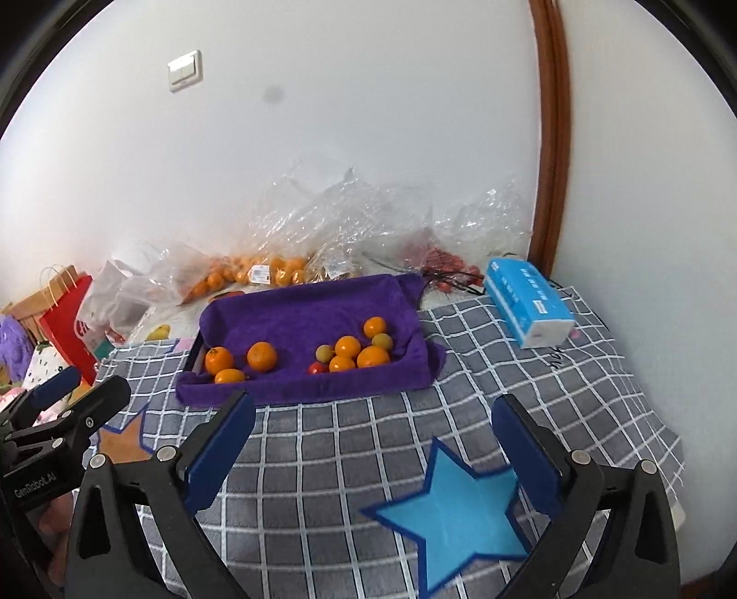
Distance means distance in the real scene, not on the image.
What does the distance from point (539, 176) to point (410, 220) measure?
0.340 meters

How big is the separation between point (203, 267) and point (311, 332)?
0.993 ft

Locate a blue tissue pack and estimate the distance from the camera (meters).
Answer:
[530,295], 0.361 meters

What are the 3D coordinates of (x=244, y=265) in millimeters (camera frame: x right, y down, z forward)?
(-276, -104, 555)

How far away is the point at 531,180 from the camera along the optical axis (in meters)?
0.540

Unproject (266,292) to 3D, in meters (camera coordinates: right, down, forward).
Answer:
(-0.186, -0.037, 0.466)

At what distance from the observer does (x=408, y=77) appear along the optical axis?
411 millimetres

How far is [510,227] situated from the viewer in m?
0.497

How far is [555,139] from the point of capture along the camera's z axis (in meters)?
0.443

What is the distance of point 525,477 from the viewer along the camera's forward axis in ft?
0.238

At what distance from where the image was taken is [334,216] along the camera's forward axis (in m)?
0.501

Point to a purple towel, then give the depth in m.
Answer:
(304, 309), 0.473 m

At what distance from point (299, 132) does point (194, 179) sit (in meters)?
0.262

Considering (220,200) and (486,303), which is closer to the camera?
(486,303)

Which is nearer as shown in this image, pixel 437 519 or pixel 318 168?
pixel 437 519

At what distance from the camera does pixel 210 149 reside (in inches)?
18.06

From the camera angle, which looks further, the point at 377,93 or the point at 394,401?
the point at 377,93

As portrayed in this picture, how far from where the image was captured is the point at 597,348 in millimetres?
351

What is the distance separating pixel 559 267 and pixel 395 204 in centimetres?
42.1
